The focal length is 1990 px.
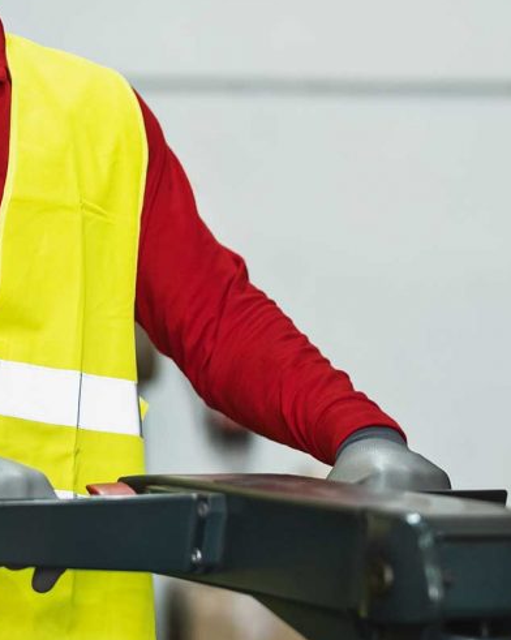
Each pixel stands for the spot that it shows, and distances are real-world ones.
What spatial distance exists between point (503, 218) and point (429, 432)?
1.06 m

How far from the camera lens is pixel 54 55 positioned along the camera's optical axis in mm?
2410

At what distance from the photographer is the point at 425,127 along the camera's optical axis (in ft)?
30.6

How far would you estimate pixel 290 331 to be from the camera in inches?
87.9

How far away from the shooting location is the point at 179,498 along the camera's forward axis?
4.96 feet

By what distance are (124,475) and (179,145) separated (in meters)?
6.99

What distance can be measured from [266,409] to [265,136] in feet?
23.3

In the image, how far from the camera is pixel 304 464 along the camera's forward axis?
27.6 feet

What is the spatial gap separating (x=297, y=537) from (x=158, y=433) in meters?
7.43

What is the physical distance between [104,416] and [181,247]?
25 cm

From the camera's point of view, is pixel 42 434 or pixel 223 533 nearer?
pixel 223 533

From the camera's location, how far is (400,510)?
1.35m

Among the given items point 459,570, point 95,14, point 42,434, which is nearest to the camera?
point 459,570

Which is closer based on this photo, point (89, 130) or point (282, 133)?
point (89, 130)

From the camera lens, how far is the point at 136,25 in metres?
9.11

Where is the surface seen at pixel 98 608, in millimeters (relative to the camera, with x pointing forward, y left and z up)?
(2195, 173, -316)

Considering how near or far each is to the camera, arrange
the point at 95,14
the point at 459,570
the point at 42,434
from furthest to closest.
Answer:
the point at 95,14 > the point at 42,434 > the point at 459,570

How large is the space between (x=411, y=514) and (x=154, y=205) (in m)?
1.11

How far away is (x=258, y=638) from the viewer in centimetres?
761

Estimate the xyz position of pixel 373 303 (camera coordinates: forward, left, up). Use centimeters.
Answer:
(925, -55, 8)

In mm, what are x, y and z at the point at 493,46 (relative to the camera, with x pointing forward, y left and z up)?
(9398, -1120, 1289)

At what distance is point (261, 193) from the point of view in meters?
9.17
